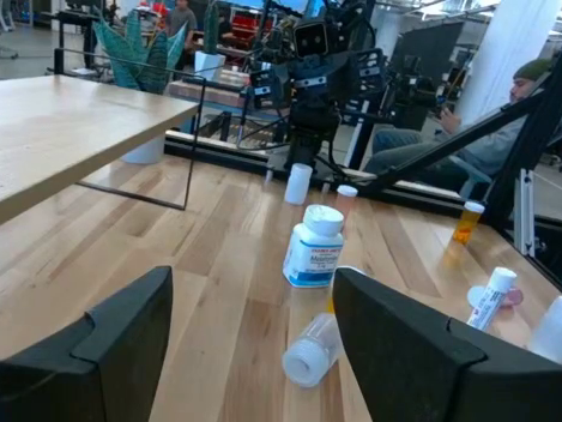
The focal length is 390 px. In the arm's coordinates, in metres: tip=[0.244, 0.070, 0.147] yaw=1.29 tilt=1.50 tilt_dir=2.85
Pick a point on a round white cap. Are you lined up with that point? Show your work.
Round white cap: pixel (303, 359)
Where the gripper would land if lowered straight down: below the picture
Offset right in the picture ≈ 0.072 m
Offset up in the picture ≈ 0.130 m
Picture right, in the arm's axes = (cos(yaw), sin(yaw)) = (cos(1.29), sin(1.29)) = (0.277, 0.961)
Picture up, in the arm's axes = (-sin(yaw), cos(yaw)) = (-0.961, 0.277)
Move = offset right × picture right + offset up × picture up = 0.072 × (0.277, 0.961) + 0.130 × (-0.961, 0.277) = (-0.105, 0.105) m
Target = tip + move = (0.244, 0.070) + (-0.105, 0.105) = (0.139, 0.175) m
Length of the move = √((-0.105)² + 0.105²) = 0.148 m
Lined up (within 0.02 m)? 0.148 ≥ 0.02, so no
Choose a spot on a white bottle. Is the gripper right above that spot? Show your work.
White bottle: pixel (325, 225)
Where the gripper would land if lowered straight down: below the picture
Offset right in the picture ≈ 0.047 m
Offset up in the picture ≈ 0.098 m
Picture right, in the arm's axes = (cos(yaw), sin(yaw)) = (cos(1.29), sin(1.29)) = (0.277, 0.961)
Picture up, in the arm's axes = (-sin(yaw), cos(yaw)) = (-0.961, 0.277)
Move = offset right × picture right + offset up × picture up = 0.047 × (0.277, 0.961) + 0.098 × (-0.961, 0.277) = (-0.081, 0.072) m
Target = tip + move = (0.244, 0.070) + (-0.081, 0.072) = (0.163, 0.142) m
Length of the move = √((-0.081)² + 0.072²) = 0.108 m
Lined up (within 0.02 m)? 0.108 ≥ 0.02, so no
